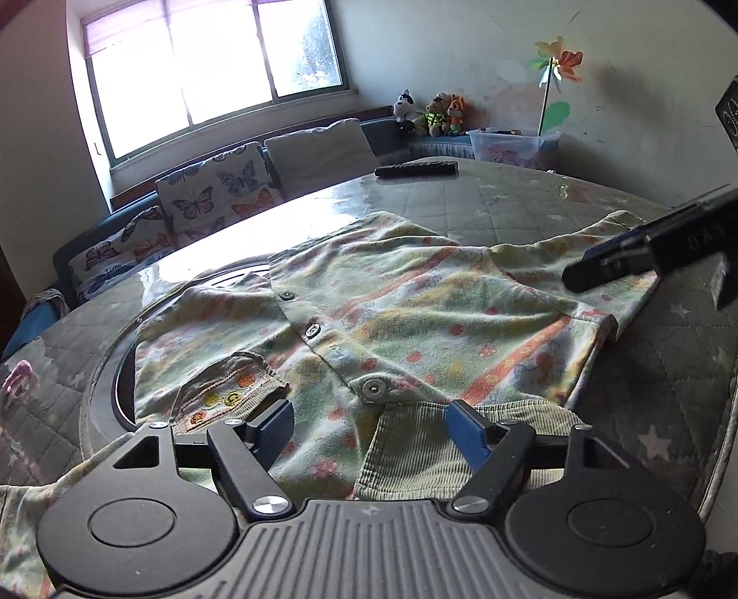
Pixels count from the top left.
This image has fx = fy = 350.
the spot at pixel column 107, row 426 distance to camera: 21.1 cm
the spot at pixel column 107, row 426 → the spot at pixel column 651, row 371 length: 39.8 cm
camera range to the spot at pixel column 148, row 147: 188.5 cm
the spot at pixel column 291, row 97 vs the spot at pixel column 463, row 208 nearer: the spot at pixel column 463, row 208
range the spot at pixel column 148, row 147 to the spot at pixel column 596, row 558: 284.4 cm
